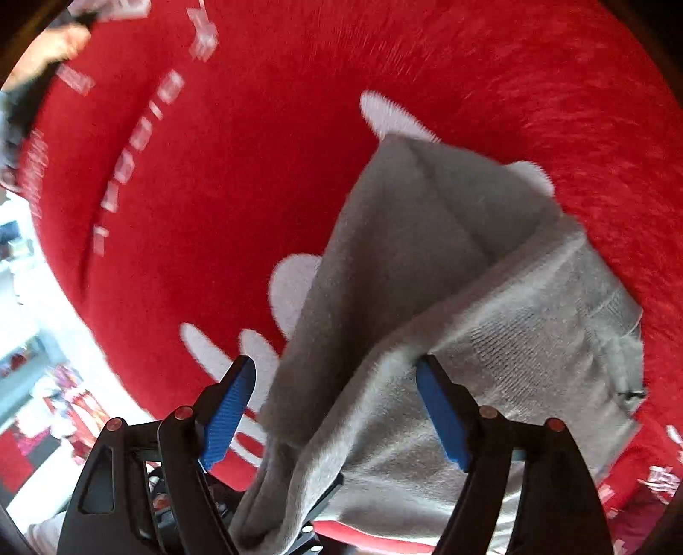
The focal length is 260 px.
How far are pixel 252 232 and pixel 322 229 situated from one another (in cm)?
4.1

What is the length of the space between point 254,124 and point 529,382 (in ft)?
0.692

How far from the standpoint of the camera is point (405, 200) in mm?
115

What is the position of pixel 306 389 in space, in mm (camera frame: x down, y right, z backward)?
(51, -15, -131)

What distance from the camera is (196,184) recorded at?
0.142m

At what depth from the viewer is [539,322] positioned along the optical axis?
0.338 feet

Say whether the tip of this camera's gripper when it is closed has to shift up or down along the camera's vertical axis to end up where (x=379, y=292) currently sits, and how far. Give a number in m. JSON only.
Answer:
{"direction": "up", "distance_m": 0.037}

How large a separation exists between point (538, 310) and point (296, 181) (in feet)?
0.467

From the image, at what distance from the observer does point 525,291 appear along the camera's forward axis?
9.6 cm

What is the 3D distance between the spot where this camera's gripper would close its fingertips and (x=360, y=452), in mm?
57

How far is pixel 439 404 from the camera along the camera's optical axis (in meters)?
0.086

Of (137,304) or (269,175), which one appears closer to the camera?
(269,175)

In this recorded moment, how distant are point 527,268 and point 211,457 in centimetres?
14.2

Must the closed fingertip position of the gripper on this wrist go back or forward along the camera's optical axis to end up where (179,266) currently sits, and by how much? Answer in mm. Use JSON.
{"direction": "forward", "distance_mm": 30}

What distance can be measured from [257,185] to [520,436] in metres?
0.168

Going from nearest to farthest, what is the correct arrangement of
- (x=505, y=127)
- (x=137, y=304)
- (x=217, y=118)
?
(x=505, y=127)
(x=217, y=118)
(x=137, y=304)

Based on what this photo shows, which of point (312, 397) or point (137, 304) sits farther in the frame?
point (137, 304)

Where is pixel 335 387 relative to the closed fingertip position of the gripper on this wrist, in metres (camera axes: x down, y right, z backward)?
(0.014, -0.001, -0.004)

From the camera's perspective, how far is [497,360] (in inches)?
4.30

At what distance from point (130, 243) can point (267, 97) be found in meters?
0.159

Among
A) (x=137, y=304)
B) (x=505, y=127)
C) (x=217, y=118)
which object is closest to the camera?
(x=505, y=127)

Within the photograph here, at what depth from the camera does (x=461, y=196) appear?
10.8 cm

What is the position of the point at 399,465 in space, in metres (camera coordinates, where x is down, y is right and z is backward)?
(0.102, 0.038, -0.128)

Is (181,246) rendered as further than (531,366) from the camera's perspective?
Yes

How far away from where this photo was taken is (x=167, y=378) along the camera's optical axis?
196 mm

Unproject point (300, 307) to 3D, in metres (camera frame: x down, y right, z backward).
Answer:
(0.009, -0.019, -0.147)

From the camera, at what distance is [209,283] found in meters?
0.156
